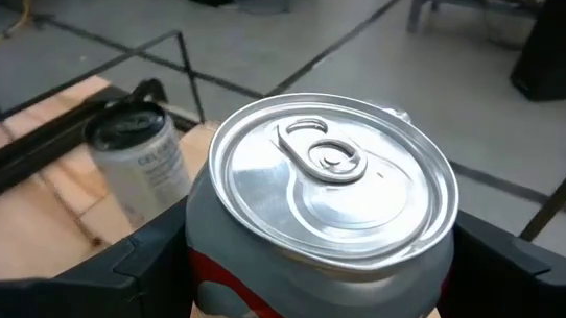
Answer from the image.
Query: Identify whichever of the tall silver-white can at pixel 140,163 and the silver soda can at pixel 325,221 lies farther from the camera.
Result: That would be the tall silver-white can.
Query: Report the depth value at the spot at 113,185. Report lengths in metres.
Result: 0.227 m.
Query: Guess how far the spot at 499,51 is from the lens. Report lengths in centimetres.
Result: Looks like 230.2 cm.
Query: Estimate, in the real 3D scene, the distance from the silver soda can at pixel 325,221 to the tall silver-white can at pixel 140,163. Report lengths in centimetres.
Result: Just about 17.9 cm.
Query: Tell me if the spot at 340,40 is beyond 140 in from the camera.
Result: no
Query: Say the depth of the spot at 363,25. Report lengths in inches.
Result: Close to 108.3 in.
